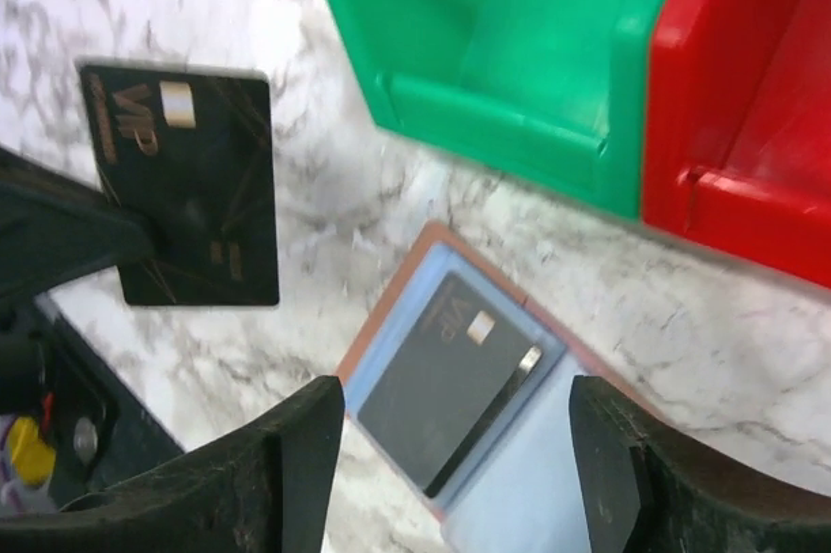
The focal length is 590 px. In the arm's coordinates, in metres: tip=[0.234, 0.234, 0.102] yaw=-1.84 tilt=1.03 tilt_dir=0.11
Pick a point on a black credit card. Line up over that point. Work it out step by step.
Black credit card: at (181, 121)
Spot straight below the gripper: (590, 371)
Gap right in the image ≈ -0.092 m
Gap up in the image ≈ 0.081 m
Image right, in the arm's axes = (cos(yaw), sin(yaw)) = (cos(-1.84), sin(-1.84)) = (-0.266, -0.964)
Image up, in the arm's axes = (-sin(yaw), cos(yaw)) = (0.964, -0.266)
Move = gap right * image right + gap up * image up = -0.092 * (-0.266, -0.964) + 0.081 * (0.964, -0.266) = (0.103, 0.067) m
Target = tip + move = (0.234, 0.234) + (0.103, 0.067) = (0.337, 0.301) m
Distance to move = sqrt(0.103^2 + 0.067^2) = 0.123 m
Lined up already (within 0.02 m)? 0.123 >= 0.02, so no
